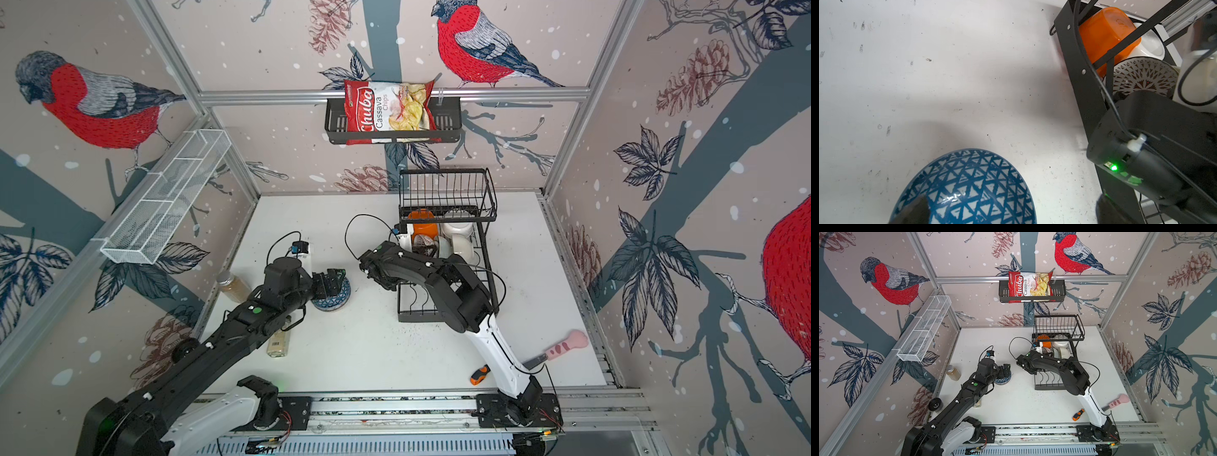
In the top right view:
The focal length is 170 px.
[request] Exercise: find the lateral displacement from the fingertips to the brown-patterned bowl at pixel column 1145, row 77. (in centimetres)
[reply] right 22.9
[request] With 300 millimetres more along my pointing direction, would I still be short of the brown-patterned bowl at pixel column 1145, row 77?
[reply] No
